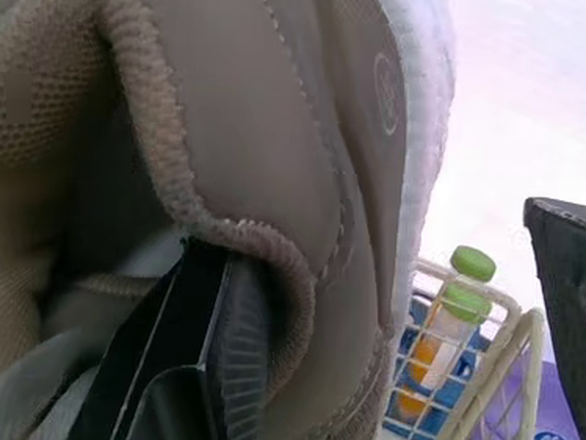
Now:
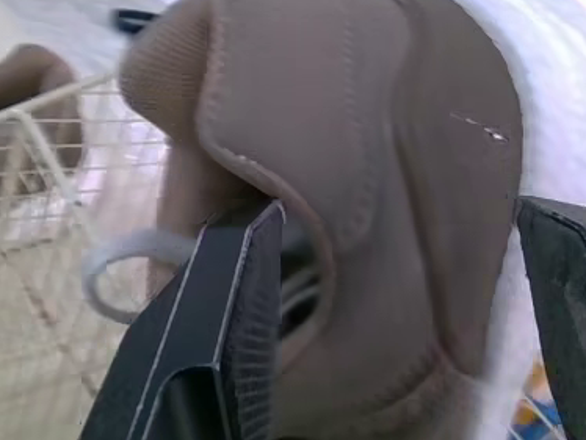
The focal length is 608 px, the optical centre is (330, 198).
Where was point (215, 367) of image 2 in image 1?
on the gripper
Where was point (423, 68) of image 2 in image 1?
moved
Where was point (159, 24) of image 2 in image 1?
moved
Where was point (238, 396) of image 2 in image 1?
on the gripper
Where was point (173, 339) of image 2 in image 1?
on the gripper
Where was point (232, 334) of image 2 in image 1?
on the gripper
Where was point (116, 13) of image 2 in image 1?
out of view
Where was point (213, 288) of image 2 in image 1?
on the gripper
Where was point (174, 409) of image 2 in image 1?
on the gripper
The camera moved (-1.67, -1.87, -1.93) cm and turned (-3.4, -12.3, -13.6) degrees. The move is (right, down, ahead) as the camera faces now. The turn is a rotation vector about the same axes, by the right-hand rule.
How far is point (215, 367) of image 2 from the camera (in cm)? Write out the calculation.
Match in image 1: it moves with the camera, so can't triangulate
Estimated depth ~ 6.3 cm
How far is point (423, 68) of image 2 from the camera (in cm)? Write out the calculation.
Match in image 1: it moved, so can't triangulate
Estimated depth ~ 11.6 cm
